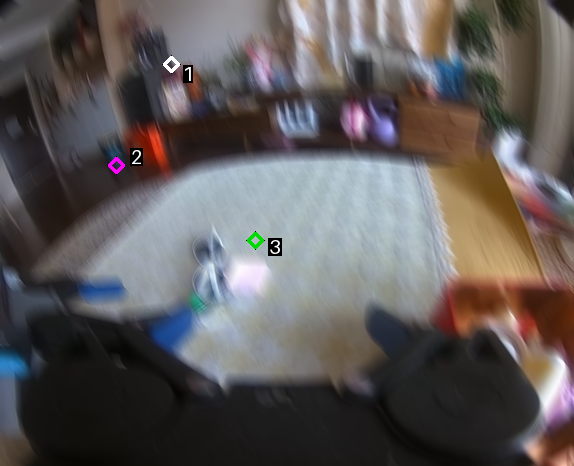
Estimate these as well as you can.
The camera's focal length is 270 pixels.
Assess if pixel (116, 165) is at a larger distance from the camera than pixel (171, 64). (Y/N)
Y
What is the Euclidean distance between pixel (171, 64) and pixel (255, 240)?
Approx. 256 cm
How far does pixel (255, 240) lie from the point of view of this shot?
Approx. 38 cm
